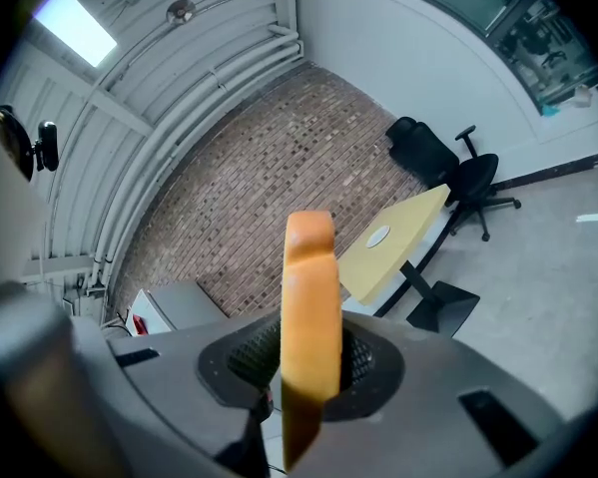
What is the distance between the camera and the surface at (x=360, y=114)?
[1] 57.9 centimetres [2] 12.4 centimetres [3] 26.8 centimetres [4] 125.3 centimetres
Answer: [4] 125.3 centimetres
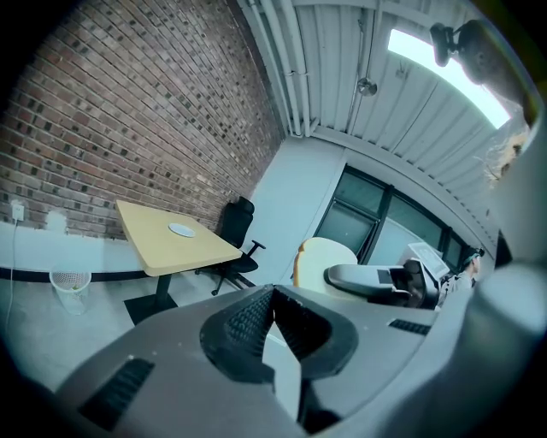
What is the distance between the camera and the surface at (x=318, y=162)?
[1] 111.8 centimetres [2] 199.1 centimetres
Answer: [2] 199.1 centimetres
